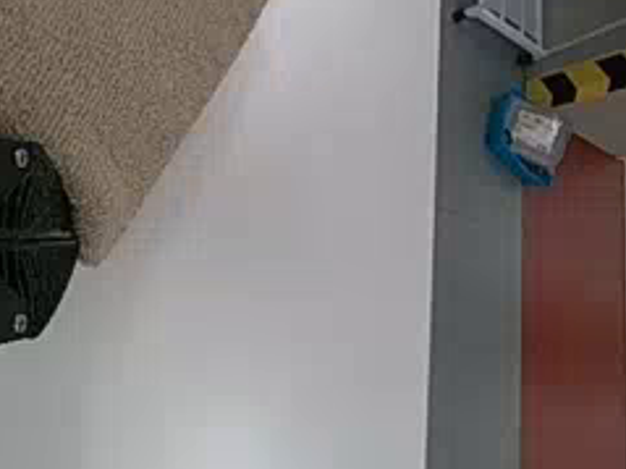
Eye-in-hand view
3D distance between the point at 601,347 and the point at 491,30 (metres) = 1.32
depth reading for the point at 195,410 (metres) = 0.27
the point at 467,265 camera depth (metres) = 1.80
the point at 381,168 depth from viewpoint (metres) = 0.36
